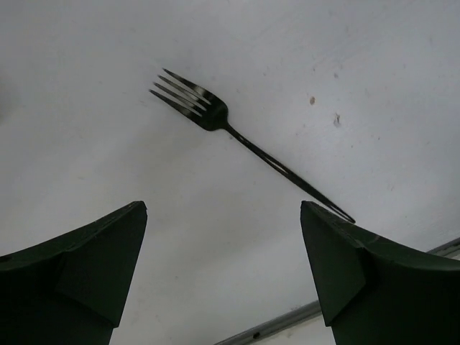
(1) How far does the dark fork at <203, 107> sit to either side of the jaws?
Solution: Left 1.6 cm.
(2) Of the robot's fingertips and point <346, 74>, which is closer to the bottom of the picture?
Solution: The robot's fingertips.
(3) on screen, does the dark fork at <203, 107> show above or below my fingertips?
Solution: Above.
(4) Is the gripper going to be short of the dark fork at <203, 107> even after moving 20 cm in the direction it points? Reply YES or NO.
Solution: NO.
